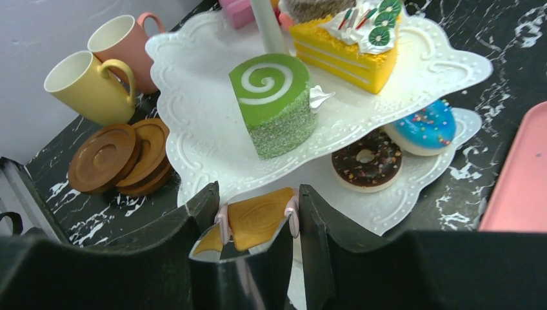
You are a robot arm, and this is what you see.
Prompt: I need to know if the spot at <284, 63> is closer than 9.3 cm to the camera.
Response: No

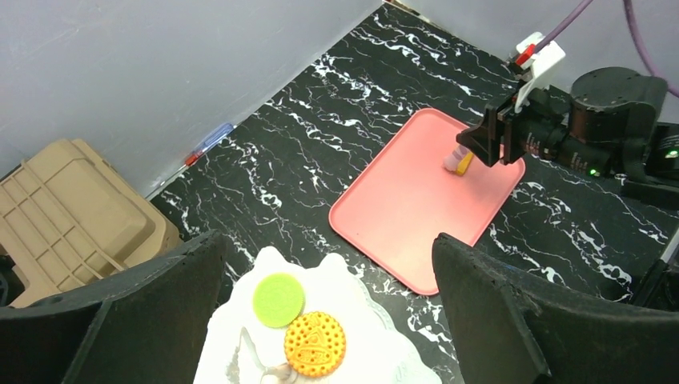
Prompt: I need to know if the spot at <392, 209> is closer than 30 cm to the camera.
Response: No

